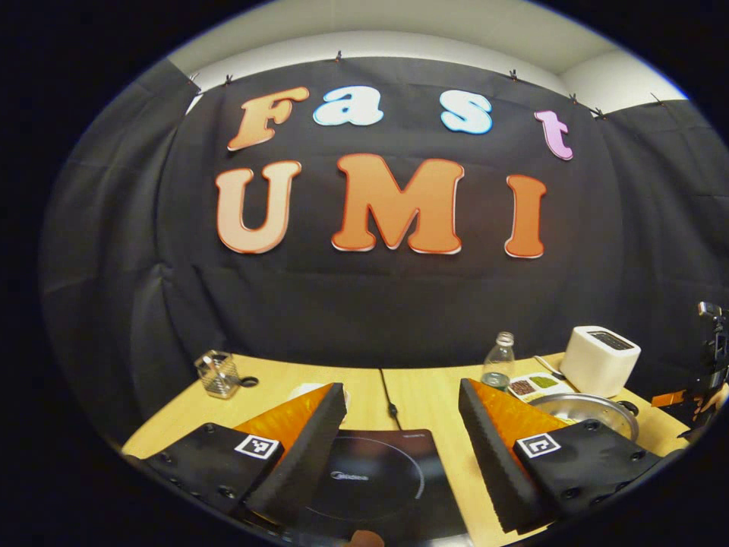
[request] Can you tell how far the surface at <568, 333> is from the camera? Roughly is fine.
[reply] about 25 in
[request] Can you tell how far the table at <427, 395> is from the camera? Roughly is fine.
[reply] about 21 in
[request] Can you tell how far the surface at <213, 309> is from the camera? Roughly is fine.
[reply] about 30 in
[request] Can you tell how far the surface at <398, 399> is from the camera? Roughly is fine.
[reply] about 21 in
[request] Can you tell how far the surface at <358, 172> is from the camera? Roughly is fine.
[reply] about 24 in
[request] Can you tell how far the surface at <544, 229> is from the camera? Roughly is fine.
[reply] about 23 in
